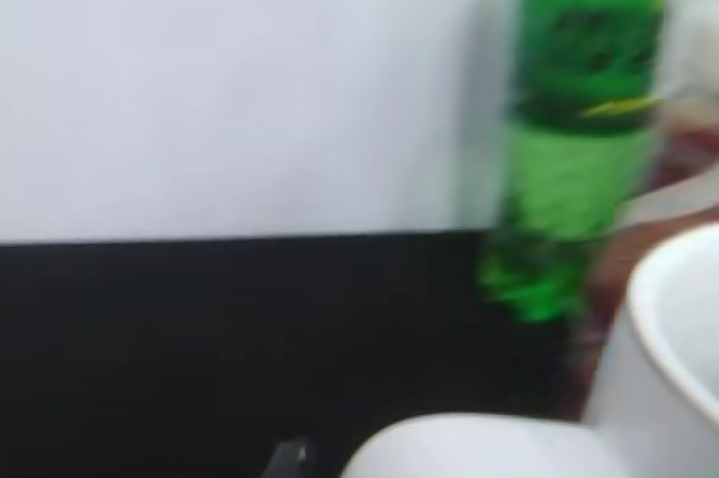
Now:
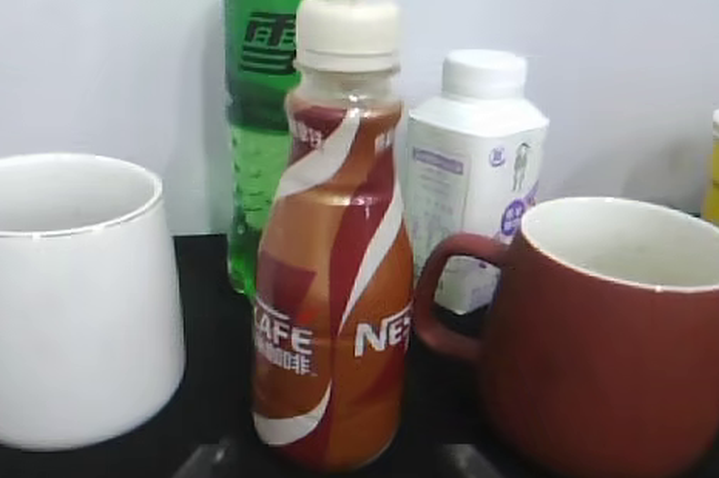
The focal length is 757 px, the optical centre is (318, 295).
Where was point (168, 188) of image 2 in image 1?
[412, 184]
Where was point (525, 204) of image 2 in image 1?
out of view
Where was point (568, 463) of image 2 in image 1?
out of view
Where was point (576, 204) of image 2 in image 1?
out of view
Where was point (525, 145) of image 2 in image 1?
out of view
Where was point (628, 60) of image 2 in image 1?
out of view
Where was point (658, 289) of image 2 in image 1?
out of view
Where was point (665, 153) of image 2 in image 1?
out of view
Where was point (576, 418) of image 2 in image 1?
out of view
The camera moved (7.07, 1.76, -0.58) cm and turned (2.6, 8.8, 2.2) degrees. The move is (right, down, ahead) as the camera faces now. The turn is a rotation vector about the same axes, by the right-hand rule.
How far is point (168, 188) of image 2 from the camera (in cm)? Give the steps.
In image 1: (412, 184)
Lens distortion: small
Without the rotation = (412, 184) rotated by (-2.6, -8.8, -2.2) degrees = (291, 218)
Disparity in x = 291 − 168 = 123 px
Pixels from centre = 291 − 318 = -27 px
Depth = (focal length × move right − pixels from centre × move ahead) / disparity = (757 × 7.07 − (-27) × (-0.58)) / 123 = (5351.99 − 15.66) / 123 = 5336.33 / 123 = 43.4 cm
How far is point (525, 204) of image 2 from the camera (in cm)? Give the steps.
In image 1: out of view, so can't triangulate
Depth ≈ 38.1 cm
